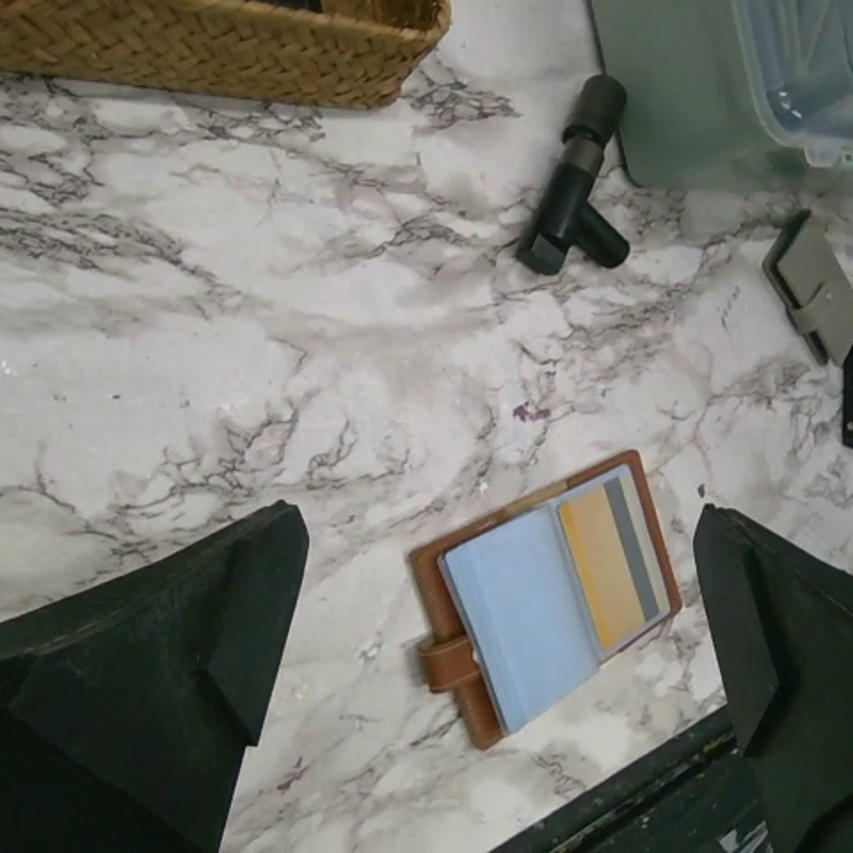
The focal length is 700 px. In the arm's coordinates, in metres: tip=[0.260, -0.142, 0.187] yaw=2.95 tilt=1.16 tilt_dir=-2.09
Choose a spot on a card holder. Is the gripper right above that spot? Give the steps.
Card holder: pixel (551, 594)
Spot straight below the gripper: (258, 539)
Offset right in the image ≈ 0.146 m
Offset up in the image ≈ -0.026 m
Image right, in the arm's axes = (cos(yaw), sin(yaw)) = (cos(2.95), sin(2.95)) = (-0.982, 0.190)
Image up, in the arm's axes = (-sin(yaw), cos(yaw)) = (-0.190, -0.982)
Move = offset right * image right + offset up * image up = 0.146 * (-0.982, 0.190) + (-0.026) * (-0.190, -0.982) = (-0.138, 0.053) m
Target = tip + move = (0.260, -0.142) + (-0.138, 0.053) = (0.122, -0.089) m
Distance to move = sqrt((-0.138)^2 + 0.053^2) = 0.148 m
Lined up (within 0.02 m)? 0.148 >= 0.02, so no
